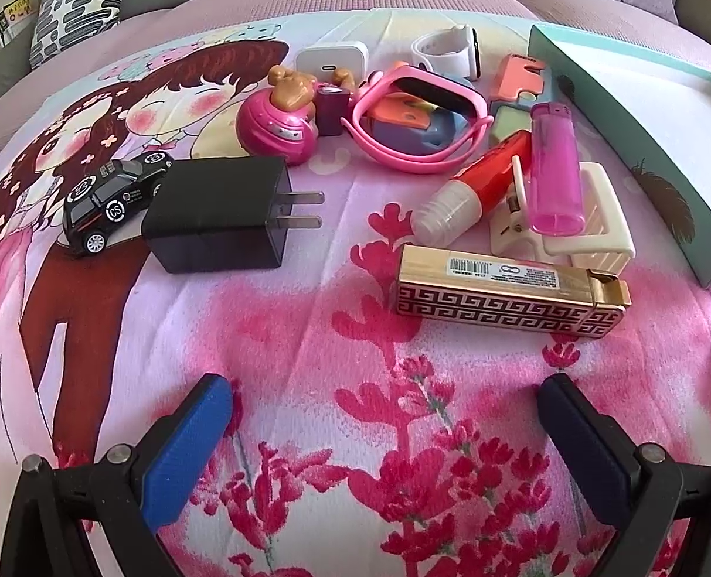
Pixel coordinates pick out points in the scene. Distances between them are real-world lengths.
Q1. Checking: how far is point [313, 19] from point [420, 50]?
A1. My estimate is 6.3 inches.

Q2. the depth at point [313, 19]?
A2. Estimated at 11.5 inches.

Q3. What is the distance between point [359, 400] and point [399, 345], measured point to point?
A3. Around 0.9 inches, point to point.

Q4. Which is the closer of the two, point [377, 254] or point [540, 545]?
A4. Going with point [540, 545].

